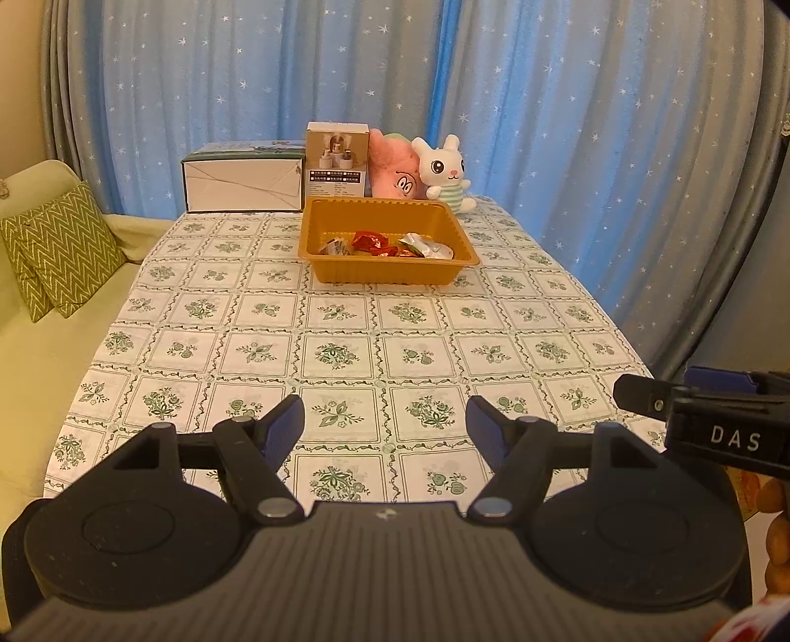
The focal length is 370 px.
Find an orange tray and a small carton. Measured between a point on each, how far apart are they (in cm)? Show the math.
Orange tray: pixel (330, 217), depth ~ 67.4 cm
Small carton: pixel (335, 148), depth ~ 72.0 cm
Gap in the image plane ~ 16.7 cm
Depth gap = 72.0 - 67.4 = 4.6 cm
Straight-line distance = sqrt(gap in the image plane**2 + depth gap**2) = sqrt(16.7**2 + 4.6**2) = 17.3 cm
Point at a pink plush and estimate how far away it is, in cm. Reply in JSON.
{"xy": [393, 163], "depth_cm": 77.5}
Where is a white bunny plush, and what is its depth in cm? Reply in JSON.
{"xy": [440, 166], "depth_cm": 75.2}
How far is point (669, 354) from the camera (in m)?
1.177
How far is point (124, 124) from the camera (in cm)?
97.2
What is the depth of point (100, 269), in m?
1.008
